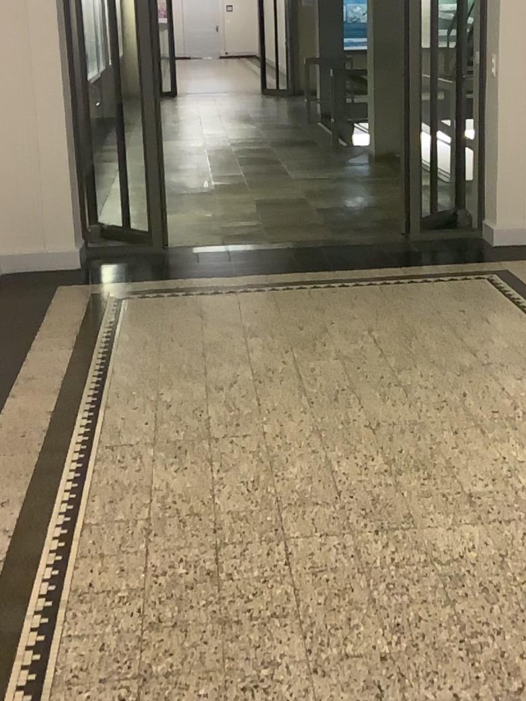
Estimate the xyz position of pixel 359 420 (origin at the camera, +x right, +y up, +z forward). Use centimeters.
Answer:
(36, -26, 408)

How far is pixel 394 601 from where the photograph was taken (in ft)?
9.43

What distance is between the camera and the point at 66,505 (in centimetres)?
349

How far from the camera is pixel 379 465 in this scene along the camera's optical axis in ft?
12.1

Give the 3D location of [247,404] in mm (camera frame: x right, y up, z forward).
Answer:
(-56, -211, 4251)

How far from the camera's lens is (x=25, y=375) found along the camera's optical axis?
4666 millimetres

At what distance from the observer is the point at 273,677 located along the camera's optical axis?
2.59m

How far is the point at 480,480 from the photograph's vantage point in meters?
3.54

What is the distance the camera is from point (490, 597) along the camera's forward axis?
113 inches

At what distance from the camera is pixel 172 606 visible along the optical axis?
2.90 m

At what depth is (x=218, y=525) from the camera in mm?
3312
